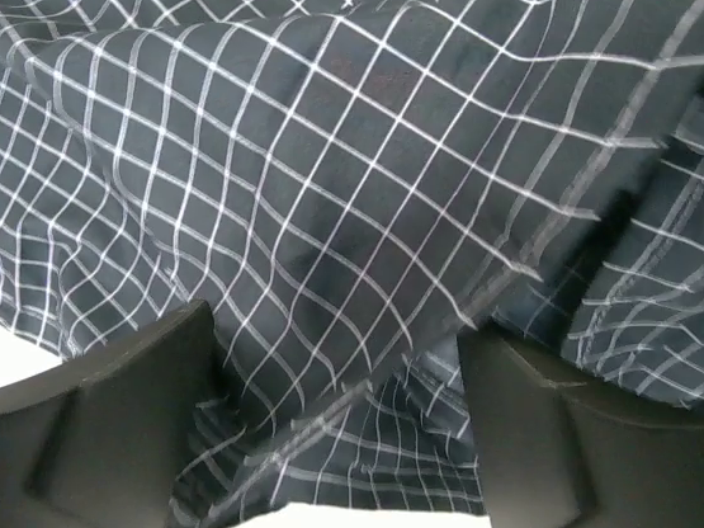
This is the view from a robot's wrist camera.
[request] quick check: the spot at 565,508 or the spot at 180,163 closer to cam? Answer in a sentence.
[reply] It's the spot at 565,508.
[request] is the spot at 78,83 nearer to camera compared to the spot at 197,344
Write 1 for yes and 0 for no.
[reply] 0
[request] How much distance lies between the spot at 197,344 and the spot at 184,508, point to point (centimeters)? Tell me briefly.
[reply] Around 4.3 centimeters.
[request] Tell me if the spot at 184,508 is beyond 20 centimeters from the camera. Write 1 for yes and 0 for no.
[reply] 0
